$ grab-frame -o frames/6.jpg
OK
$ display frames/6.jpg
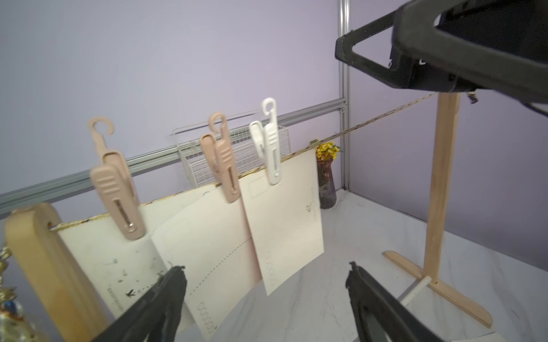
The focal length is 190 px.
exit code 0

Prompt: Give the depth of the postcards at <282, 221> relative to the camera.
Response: Approximately 21.0 cm.

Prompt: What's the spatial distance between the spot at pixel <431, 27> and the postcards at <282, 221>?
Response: About 17.8 cm apart.

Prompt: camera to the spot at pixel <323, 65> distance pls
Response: It's roughly 73.1 cm from the lens.

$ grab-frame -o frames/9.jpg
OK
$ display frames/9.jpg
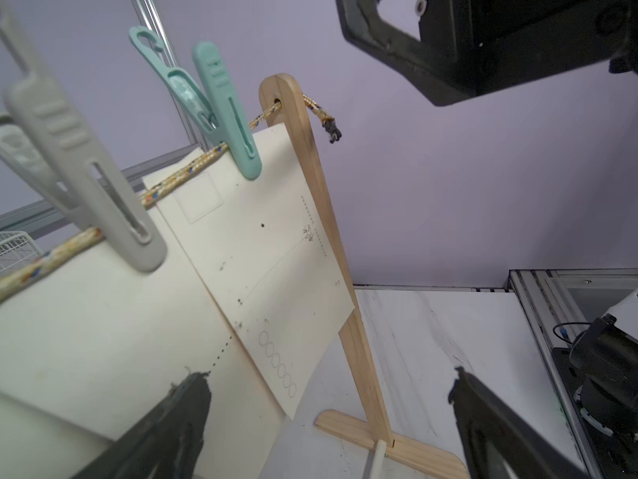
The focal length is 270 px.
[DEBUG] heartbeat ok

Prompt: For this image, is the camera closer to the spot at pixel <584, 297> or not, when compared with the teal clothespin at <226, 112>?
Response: nope

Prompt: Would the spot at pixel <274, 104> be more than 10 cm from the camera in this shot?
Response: yep

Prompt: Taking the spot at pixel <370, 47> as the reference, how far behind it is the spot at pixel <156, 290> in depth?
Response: It's 2.4 cm farther away.

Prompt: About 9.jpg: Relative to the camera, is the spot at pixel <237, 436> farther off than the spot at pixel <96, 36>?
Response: nope

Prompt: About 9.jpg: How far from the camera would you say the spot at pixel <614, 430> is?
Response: Its depth is about 32.2 cm.

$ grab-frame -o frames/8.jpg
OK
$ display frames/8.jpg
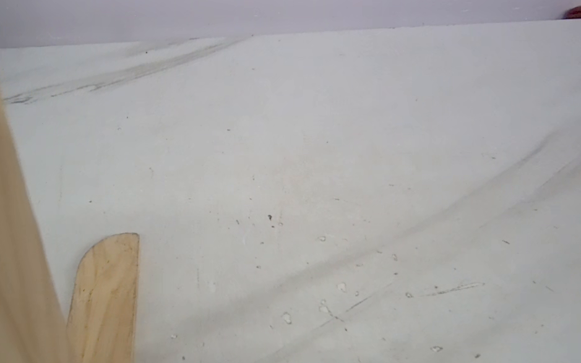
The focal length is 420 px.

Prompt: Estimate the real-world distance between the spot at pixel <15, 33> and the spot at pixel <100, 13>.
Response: It comes to 9.1 cm.

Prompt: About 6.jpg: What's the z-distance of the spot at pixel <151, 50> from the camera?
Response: The depth is 44.3 cm.

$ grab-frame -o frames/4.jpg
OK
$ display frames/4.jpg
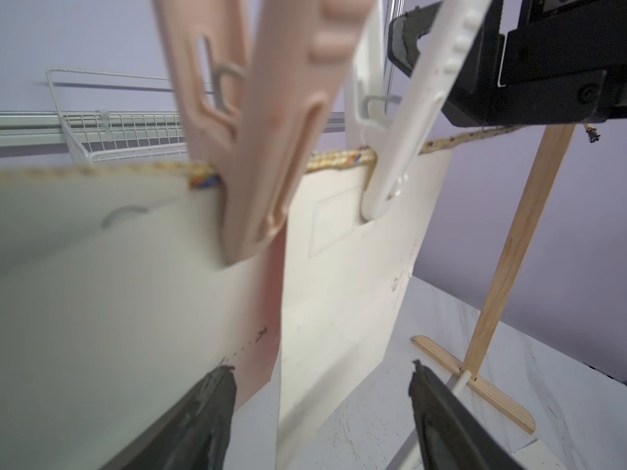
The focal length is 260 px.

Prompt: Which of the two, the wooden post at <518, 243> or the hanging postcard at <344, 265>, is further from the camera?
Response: The wooden post is more distant.

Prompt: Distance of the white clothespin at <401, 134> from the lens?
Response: The white clothespin at <401, 134> sits about 6.8 cm away.

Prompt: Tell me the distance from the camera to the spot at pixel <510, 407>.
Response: About 44.6 cm.

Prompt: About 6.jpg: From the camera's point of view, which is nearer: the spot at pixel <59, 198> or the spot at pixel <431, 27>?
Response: Going with the spot at pixel <431, 27>.

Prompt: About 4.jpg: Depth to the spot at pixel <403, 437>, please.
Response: Close to 41.4 cm.

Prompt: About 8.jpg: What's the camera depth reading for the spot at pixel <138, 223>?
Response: 23.0 cm from the camera.

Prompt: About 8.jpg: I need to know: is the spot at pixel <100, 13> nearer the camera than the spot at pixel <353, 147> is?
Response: nope

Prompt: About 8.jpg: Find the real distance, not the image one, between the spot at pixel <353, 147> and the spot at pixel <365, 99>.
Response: Somewhere around 6.1 cm.

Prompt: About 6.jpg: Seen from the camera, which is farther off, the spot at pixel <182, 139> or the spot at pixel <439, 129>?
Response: The spot at pixel <182, 139> is further away.

